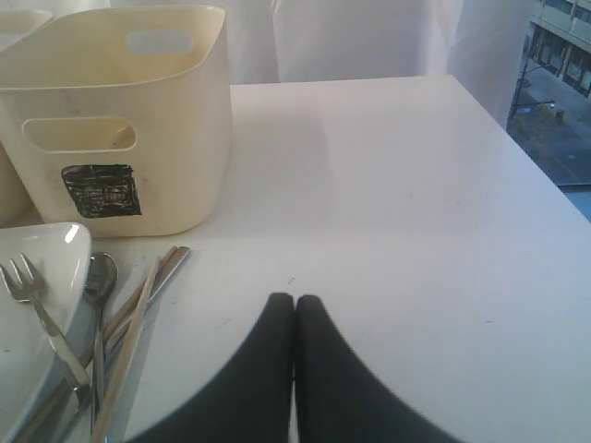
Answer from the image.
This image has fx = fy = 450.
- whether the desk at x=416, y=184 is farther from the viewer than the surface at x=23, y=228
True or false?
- True.
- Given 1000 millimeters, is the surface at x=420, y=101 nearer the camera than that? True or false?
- True.
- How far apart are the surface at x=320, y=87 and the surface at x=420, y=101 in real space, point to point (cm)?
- 14.5 centimeters.
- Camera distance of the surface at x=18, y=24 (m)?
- 0.508 meters.
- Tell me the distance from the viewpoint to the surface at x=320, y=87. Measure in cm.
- 66.0 centimeters.
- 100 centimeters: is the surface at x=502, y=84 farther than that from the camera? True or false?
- False.
